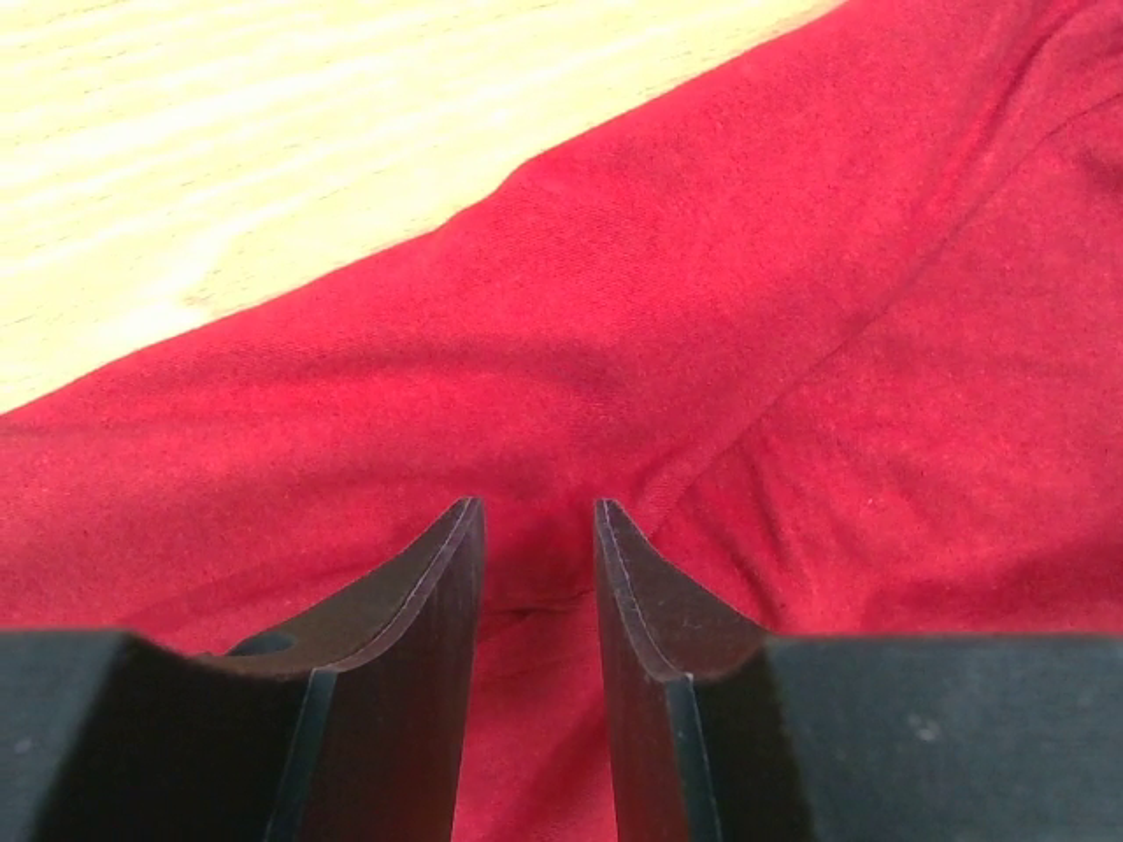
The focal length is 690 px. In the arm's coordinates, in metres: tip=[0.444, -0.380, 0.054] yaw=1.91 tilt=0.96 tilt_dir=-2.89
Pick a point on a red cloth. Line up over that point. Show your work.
Red cloth: pixel (797, 311)
Going straight down, the gripper lands at: (533, 514)
Offset right in the picture ≈ 0.063 m
Offset up in the picture ≈ 0.048 m
Picture right, in the arm's axes = (cos(yaw), sin(yaw)) = (cos(1.91), sin(1.91)) = (-0.333, 0.943)
Picture up, in the arm's axes = (-sin(yaw), cos(yaw)) = (-0.943, -0.333)
Move = offset right × picture right + offset up × picture up = 0.063 × (-0.333, 0.943) + 0.048 × (-0.943, -0.333) = (-0.066, 0.043) m
Goal = tip + move = (0.444, -0.380) + (-0.066, 0.043) = (0.378, -0.337) m
Distance to move = √((-0.066)² + 0.043²) = 0.079 m
Lined up before the move (within 0.02 m)? 0.079 ≥ 0.02, so no
